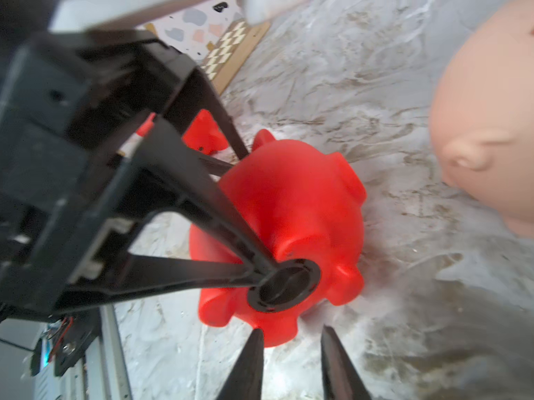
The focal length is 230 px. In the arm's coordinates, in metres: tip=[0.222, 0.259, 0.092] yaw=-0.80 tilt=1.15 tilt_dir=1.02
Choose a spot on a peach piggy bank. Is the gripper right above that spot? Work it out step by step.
Peach piggy bank: at (530, 119)
Spot straight below the gripper: (352, 358)
Gap right in the picture ≈ 0.103 m
Gap up in the picture ≈ 0.062 m
Picture right, in the arm's axes = (cos(yaw), sin(yaw)) = (cos(-0.80), sin(-0.80)) = (0.697, -0.717)
Picture up, in the arm's axes = (-sin(yaw), cos(yaw)) = (0.717, 0.697)
Move = gap right × picture right + gap up × picture up = 0.103 × (0.697, -0.717) + 0.062 × (0.717, 0.697) = (0.116, -0.031) m
Target = tip + move = (0.222, 0.259) + (0.116, -0.031) = (0.338, 0.228) m
Distance to move = √(0.116² + (-0.031)²) = 0.120 m
Lined up (within 0.02 m)? 0.120 ≥ 0.02, so no
